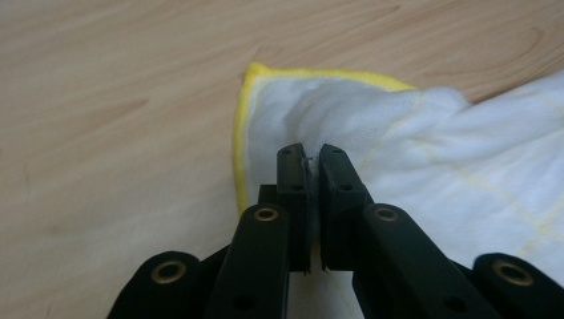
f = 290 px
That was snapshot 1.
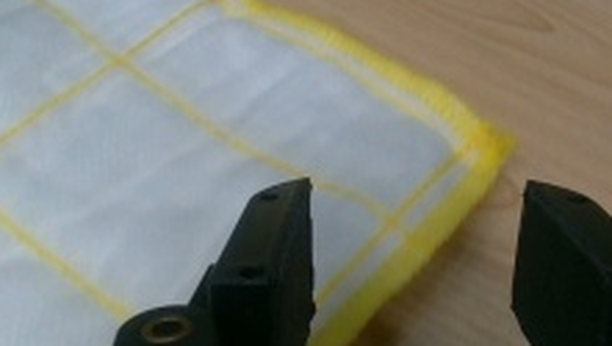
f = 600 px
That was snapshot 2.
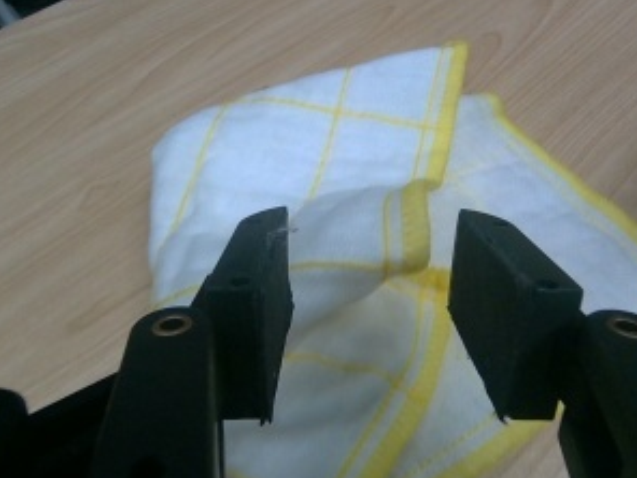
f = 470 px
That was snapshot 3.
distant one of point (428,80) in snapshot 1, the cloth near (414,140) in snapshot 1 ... point (428,80) in snapshot 1
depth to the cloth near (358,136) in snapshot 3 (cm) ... 18
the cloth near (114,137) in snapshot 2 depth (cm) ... 15
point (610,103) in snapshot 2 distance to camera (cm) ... 17
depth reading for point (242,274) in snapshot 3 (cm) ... 8
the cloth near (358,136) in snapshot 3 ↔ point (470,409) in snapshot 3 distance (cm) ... 10
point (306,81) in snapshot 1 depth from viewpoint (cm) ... 16
